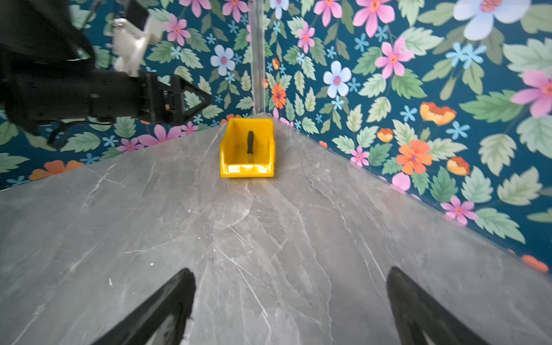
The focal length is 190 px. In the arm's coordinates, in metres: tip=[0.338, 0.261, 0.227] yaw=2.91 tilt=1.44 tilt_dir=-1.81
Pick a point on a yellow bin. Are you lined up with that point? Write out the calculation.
Yellow bin: pixel (236, 167)
Spot straight below the gripper: below the picture
Error right in the picture: about -0.097 m
Error up in the picture: about 0.309 m
Picture right, in the arm's axes = (cos(yaw), sin(yaw)) = (cos(2.91), sin(2.91)) = (-0.973, 0.230)
Picture up, in the arm's axes = (-sin(yaw), cos(yaw)) = (-0.230, -0.973)
Move = error right * picture right + error up * picture up = -0.097 * (-0.973, 0.230) + 0.309 * (-0.230, -0.973) = (0.023, -0.323) m
Target = tip + move = (0.338, 0.261) + (0.023, -0.323) = (0.361, -0.062) m
Length of the move = sqrt(0.023^2 + (-0.323)^2) = 0.324 m
Lined up (within 0.02 m)? 0.324 >= 0.02, so no
